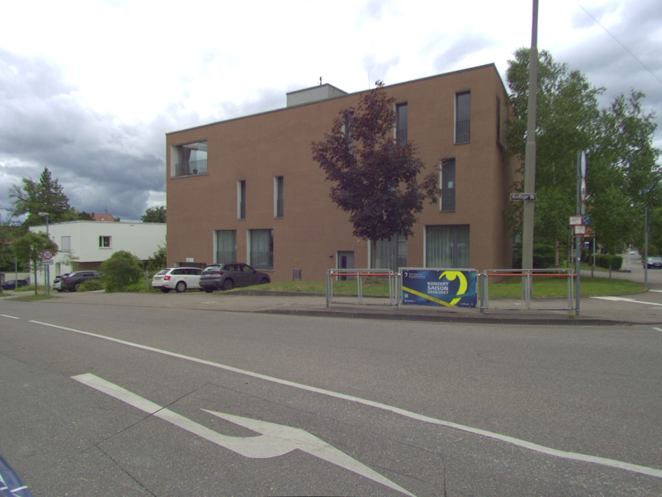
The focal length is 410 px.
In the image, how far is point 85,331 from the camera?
9656mm

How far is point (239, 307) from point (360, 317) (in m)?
5.22

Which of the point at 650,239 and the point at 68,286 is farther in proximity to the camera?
the point at 68,286

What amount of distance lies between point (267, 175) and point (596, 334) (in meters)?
21.0

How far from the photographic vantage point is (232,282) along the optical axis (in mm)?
21277

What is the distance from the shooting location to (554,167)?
21.6m

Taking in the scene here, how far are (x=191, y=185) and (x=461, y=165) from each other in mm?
18935

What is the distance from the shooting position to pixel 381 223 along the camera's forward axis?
16.0 meters

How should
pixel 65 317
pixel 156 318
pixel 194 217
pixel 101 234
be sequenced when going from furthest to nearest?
pixel 101 234, pixel 194 217, pixel 65 317, pixel 156 318

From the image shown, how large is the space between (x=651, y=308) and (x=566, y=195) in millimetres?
9635

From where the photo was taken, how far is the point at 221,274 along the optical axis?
2068 cm

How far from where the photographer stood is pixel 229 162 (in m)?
27.7

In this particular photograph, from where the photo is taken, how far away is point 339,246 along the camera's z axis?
2357cm

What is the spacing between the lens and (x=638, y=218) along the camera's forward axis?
58.6 ft

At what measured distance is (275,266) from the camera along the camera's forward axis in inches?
1017

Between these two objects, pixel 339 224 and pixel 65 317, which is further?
pixel 339 224

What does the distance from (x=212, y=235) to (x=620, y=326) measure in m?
24.5

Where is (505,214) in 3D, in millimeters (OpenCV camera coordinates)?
(9386, -1760, 22710)

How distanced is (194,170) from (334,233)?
42.1ft

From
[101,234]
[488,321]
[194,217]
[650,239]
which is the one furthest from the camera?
[101,234]

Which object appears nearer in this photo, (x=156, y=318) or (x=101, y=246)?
(x=156, y=318)

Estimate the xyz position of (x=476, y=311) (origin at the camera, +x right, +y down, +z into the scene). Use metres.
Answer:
(3.70, 1.55, 10.69)

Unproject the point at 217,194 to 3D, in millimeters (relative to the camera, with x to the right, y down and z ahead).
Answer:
(-7905, -3651, 28272)
